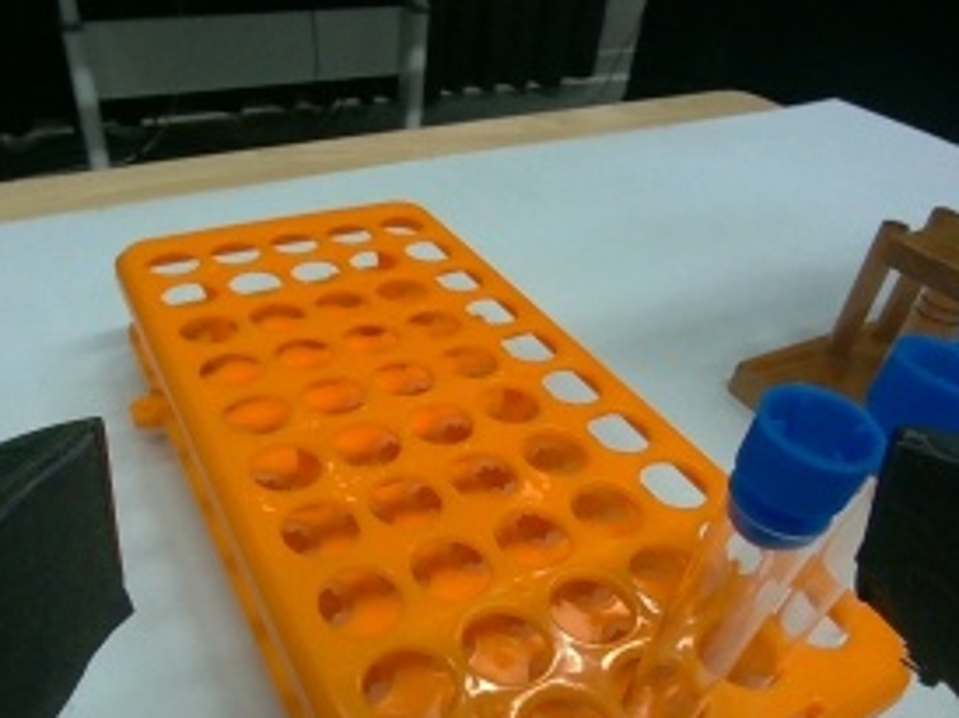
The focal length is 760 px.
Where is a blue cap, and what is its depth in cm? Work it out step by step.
Position in the image: (810, 453)
Edges: (764, 543), (837, 396)
Apparent size = sqrt((837 - 764)^2 + (543 - 396)^2) = 164 px
Physical size: about 2.2 cm
Distance from the camera = focal length * physical size / apparent size = 760 * 2.2 / 164 = 10.2 cm
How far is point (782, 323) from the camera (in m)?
0.358
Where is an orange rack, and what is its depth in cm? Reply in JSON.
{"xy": [460, 502], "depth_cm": 18.7}
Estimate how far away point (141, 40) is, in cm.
155.2
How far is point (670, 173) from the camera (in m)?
0.490
